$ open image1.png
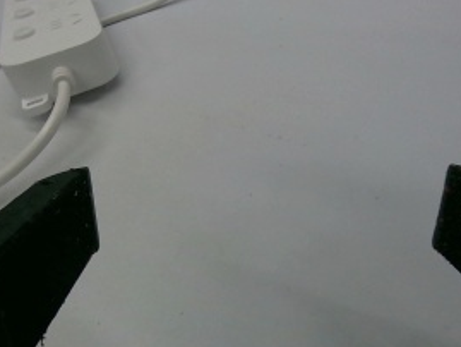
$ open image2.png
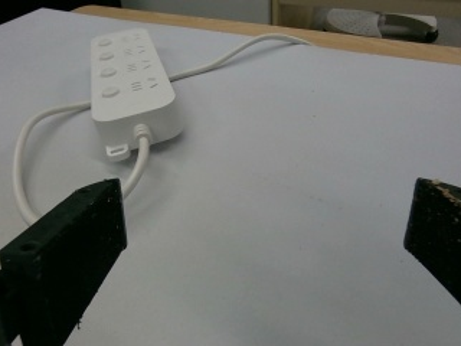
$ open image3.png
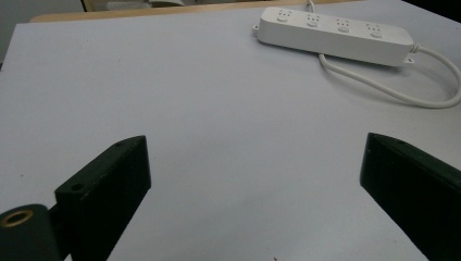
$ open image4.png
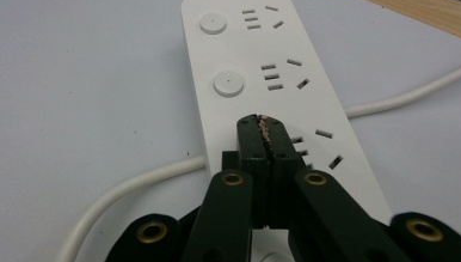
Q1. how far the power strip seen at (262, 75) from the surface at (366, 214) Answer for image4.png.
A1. About 80 millimetres

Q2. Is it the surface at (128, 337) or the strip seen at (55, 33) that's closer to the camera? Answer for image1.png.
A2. The surface at (128, 337)

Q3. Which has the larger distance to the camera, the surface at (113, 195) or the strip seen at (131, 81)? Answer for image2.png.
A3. The strip seen at (131, 81)

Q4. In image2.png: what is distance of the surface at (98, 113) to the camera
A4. About 246 millimetres

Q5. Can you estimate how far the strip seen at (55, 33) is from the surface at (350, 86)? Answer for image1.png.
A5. About 202 millimetres

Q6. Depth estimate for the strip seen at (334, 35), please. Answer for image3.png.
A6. About 309 millimetres

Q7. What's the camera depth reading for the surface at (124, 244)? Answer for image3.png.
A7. About 147 millimetres

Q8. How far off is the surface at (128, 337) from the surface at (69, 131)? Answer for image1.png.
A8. About 152 millimetres

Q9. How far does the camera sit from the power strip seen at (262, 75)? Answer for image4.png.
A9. About 122 millimetres

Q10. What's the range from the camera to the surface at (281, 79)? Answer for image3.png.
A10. About 290 millimetres

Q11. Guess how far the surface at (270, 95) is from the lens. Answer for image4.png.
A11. About 112 millimetres

